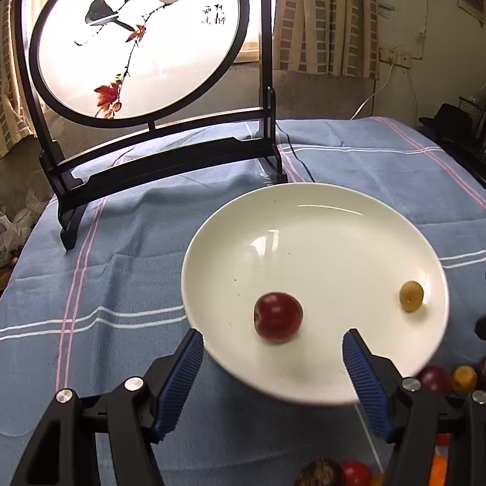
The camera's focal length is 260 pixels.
I want to know how far the white plate at [330, 246] is from the dark red fruit at [276, 312]. In centimetres, please. Answer in JSON.
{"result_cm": 12.4}
Looking at the dark red fruit at [276, 312], how wide is it? In centimetres, please. Answer in JSON.
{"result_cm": 3.7}
Estimate how far from the lens the white plate is. In centimetres, please. Answer in JSON.
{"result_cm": 27.8}
